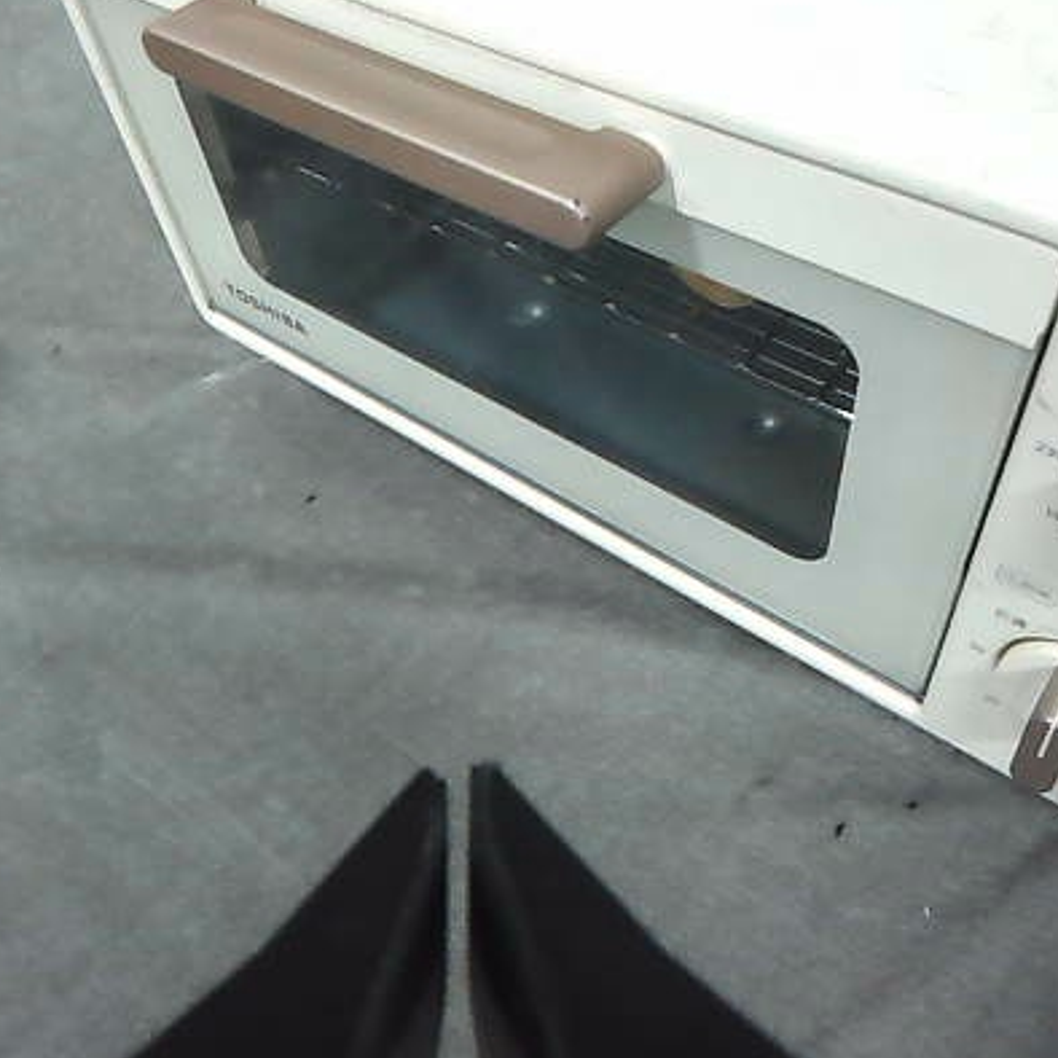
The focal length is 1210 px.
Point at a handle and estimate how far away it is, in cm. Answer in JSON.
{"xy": [404, 114], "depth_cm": 26.9}
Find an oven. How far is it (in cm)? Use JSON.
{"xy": [863, 119], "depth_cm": 22.3}
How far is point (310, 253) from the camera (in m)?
0.42
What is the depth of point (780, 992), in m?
0.33
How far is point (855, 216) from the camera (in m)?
0.23
